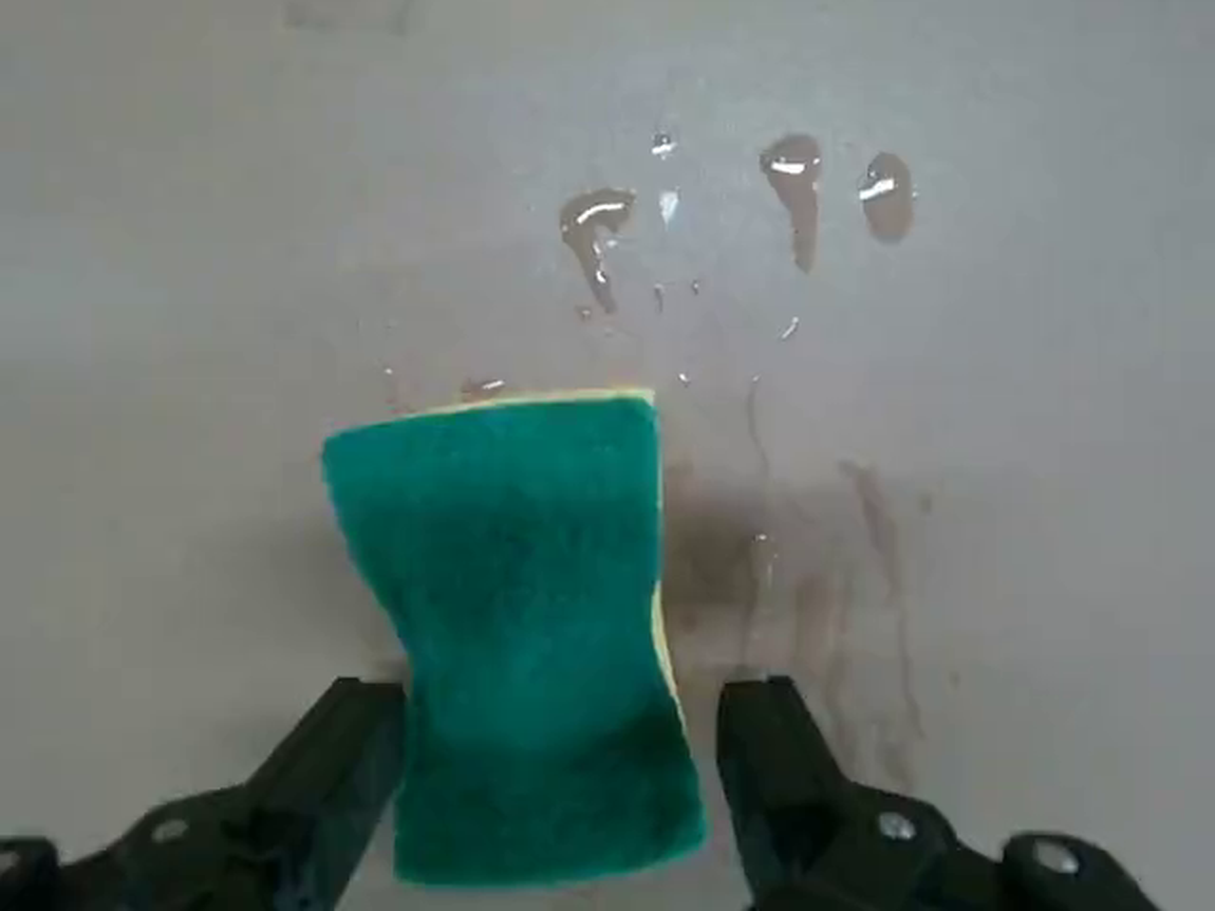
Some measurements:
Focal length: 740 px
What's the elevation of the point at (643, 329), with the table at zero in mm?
0mm
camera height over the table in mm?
170mm
